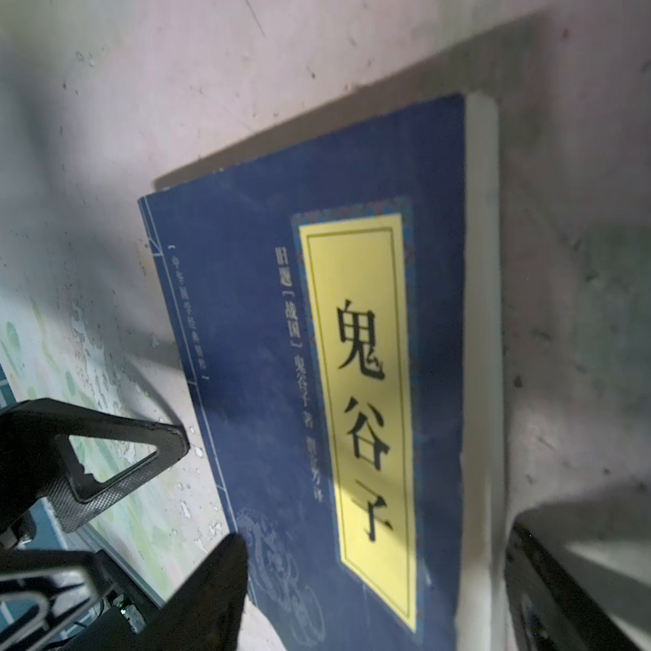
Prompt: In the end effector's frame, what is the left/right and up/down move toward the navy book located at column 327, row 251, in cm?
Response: Left by 0.9 centimetres, up by 6.8 centimetres

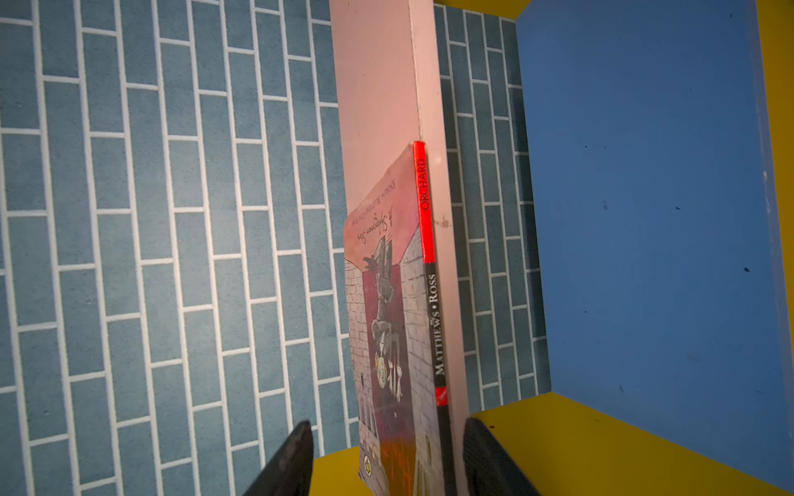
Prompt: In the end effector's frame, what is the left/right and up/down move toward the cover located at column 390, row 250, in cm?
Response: Right by 0.1 centimetres, up by 3.2 centimetres

